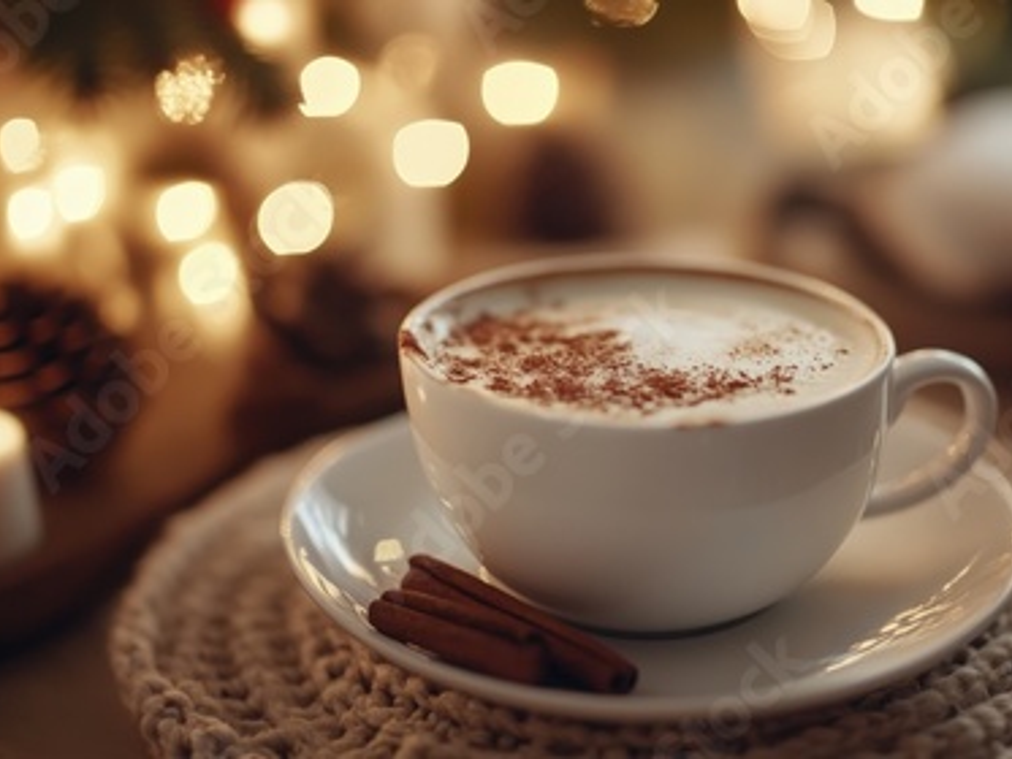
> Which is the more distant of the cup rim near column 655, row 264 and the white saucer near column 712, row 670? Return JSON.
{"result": "cup rim"}
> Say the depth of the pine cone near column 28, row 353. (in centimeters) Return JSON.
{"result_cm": 54.0}
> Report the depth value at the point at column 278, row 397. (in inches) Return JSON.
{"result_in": 22.7}
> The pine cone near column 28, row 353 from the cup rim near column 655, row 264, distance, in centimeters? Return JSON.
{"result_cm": 17.1}
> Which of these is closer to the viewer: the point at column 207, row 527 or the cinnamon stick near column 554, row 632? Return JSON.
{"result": "cinnamon stick near column 554, row 632"}
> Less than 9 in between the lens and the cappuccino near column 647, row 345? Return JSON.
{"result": false}
